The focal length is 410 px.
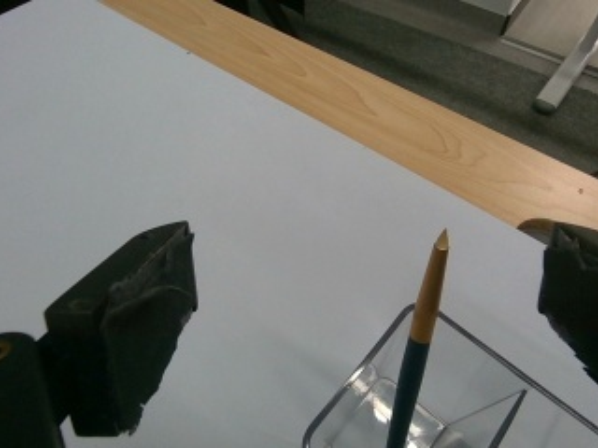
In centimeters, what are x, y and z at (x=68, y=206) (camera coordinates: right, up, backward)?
(-16.0, 1.2, -29.5)

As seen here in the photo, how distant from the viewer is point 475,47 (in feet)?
4.58

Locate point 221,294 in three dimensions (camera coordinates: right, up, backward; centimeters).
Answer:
(-4.6, -4.3, -25.1)

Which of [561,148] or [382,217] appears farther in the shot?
[561,148]

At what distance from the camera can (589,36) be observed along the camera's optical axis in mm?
1279

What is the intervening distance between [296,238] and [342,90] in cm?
17.9

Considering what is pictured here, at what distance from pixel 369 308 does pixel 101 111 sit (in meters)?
0.27

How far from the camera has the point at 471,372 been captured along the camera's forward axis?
0.14 meters

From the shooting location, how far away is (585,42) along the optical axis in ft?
4.23

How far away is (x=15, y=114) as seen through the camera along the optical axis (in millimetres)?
350

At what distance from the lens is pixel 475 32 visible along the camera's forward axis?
1.44 m

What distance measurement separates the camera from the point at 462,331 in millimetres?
127

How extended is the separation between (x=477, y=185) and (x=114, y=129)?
0.29 m

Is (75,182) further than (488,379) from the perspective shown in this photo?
Yes

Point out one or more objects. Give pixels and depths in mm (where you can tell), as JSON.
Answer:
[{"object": "pencil", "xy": [419, 344], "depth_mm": 130}, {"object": "clear holder", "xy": [455, 400]}]

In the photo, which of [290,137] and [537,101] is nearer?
[290,137]

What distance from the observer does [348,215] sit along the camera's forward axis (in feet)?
0.91

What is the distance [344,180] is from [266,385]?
14.9 centimetres
